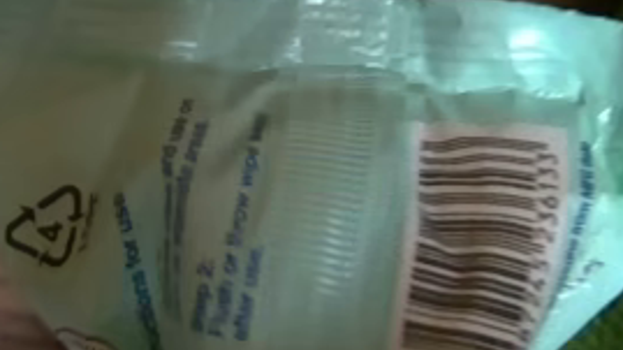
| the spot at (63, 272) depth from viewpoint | 8.7 centimetres |
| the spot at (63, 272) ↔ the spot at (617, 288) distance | 6.2 centimetres |
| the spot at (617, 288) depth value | 8.1 centimetres |
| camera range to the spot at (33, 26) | 8.3 centimetres |
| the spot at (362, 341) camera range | 7.3 centimetres |
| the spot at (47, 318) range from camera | 8.8 centimetres |
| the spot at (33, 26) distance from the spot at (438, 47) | 4.4 centimetres |
